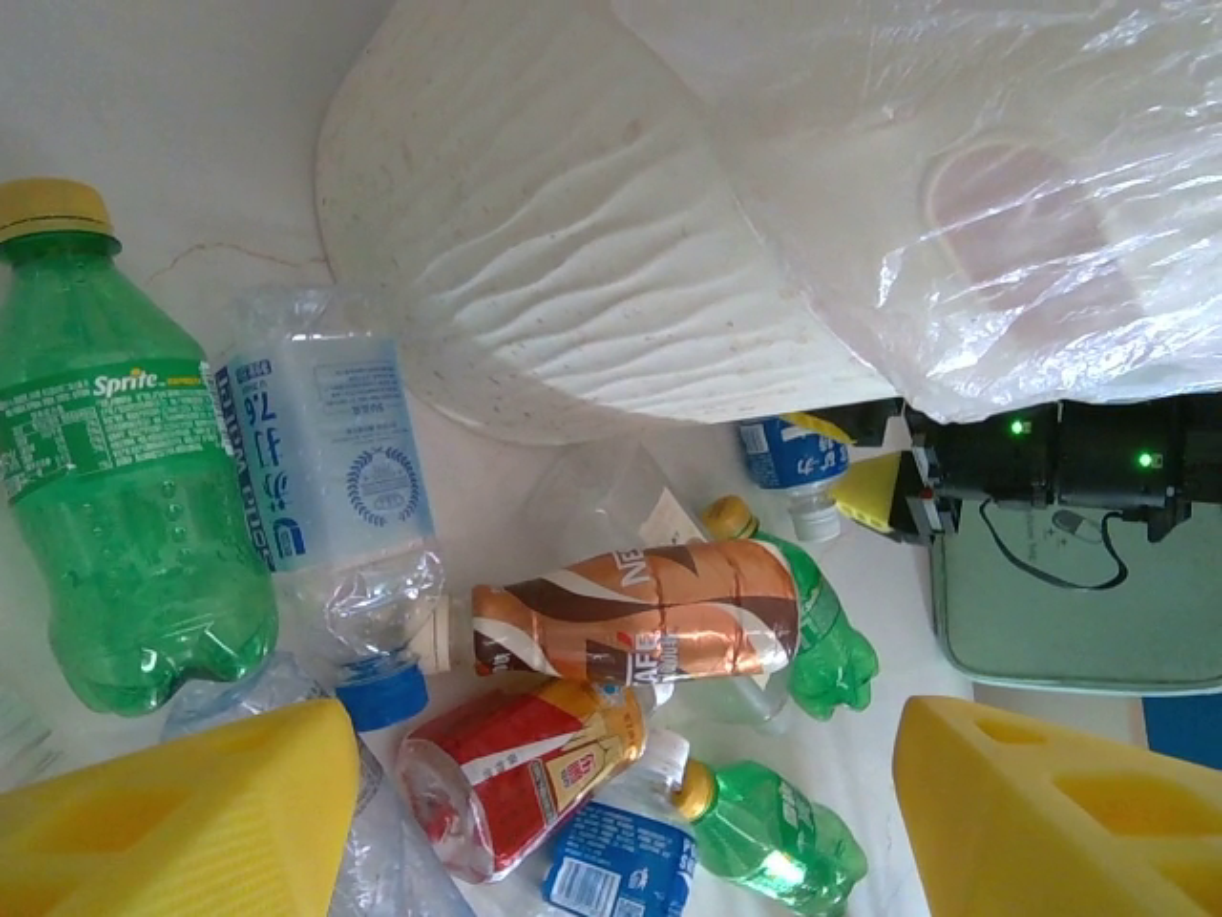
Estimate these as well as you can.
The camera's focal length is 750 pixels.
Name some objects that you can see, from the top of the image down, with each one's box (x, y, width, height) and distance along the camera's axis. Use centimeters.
- clear plastic bag: [609, 0, 613, 420], 15.1 cm
- green Sprite bottle: [0, 180, 277, 534], 20.8 cm
- clear plastic bag: [216, 287, 229, 445], 25.4 cm
- green Sprite bottle: [703, 495, 175, 225], 45.7 cm
- clear plastic water bottle: [162, 653, 312, 264], 25.5 cm
- clear plastic water bottle: [0, 686, 61, 107], 23.1 cm
- clear plastic water bottle: [544, 730, 153, 187], 32.3 cm
- green Sprite bottle: [674, 758, 193, 159], 38.6 cm

